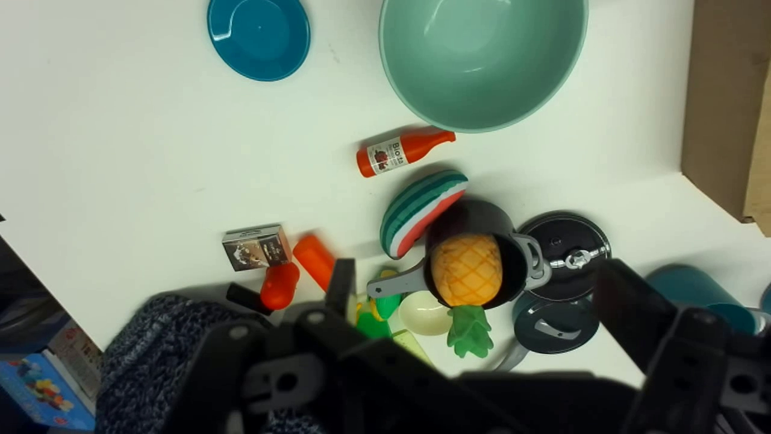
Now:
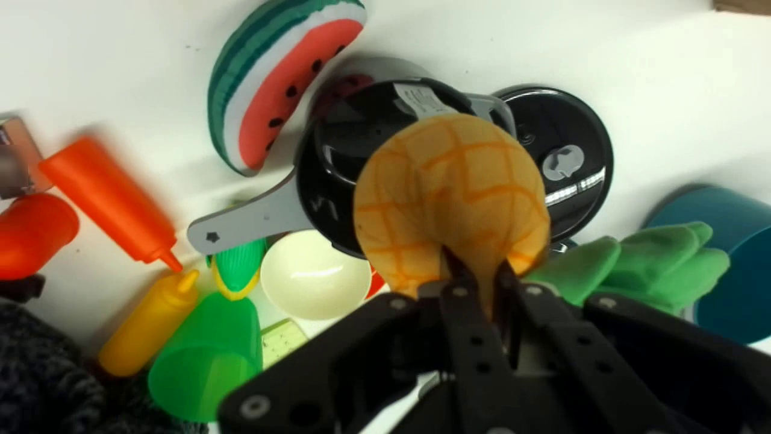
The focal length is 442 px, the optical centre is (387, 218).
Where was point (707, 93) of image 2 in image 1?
[678, 214]
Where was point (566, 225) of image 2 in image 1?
[577, 293]
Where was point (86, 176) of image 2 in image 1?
[316, 259]
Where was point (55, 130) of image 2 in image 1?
[295, 230]
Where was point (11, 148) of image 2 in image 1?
[279, 243]
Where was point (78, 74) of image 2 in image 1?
[313, 206]
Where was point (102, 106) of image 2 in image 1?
[321, 220]
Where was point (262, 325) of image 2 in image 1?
[392, 332]
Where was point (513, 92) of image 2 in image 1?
[549, 216]
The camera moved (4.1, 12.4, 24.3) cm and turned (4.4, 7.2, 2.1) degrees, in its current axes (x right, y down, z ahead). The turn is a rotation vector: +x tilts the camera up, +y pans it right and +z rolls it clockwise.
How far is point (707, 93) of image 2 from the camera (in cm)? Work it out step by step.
Same point in image 1: (678, 214)
Lens distortion: small
Without the rotation = (678, 214) rotated by (-4.4, -7.2, -2.1) degrees = (605, 238)
Parallax in y = 238 - 93 = 145 px
Pixels from centre = 238 - 218 = 20 px
Depth = (focal length · move down - pixels from centre · move ahead) / parallax = (442 · 12.4 - 20 · 24.3) / 145 = (5480.8 - 486) / 145 = 4994.8 / 145 = 34.4 cm
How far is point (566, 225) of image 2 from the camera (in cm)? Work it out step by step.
Same point in image 1: (577, 293)
Lens distortion: small
Without the rotation = (577, 293) rotated by (-4.4, -7.2, -2.1) degrees = (520, 318)
Parallax in y = 318 - 225 = 93 px
Pixels from centre = 318 - 218 = 100 px
Depth = (focal length · move down - pixels from centre · move ahead) / parallax = (442 · 12.4 - 100 · 24.3) / 93 = (5480.8 - 2430) / 93 = 3050.8 / 93 = 32.8 cm
